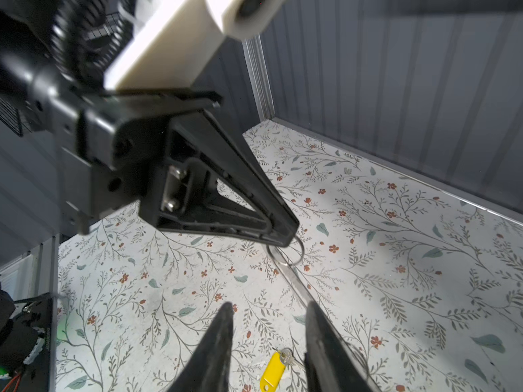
The forward offset of the yellow tag from the gripper's fingertips along the gripper's axis is 108 millimeters.
To line the gripper up with the yellow tag, it should move 11 millimeters to the right and 258 millimeters down.
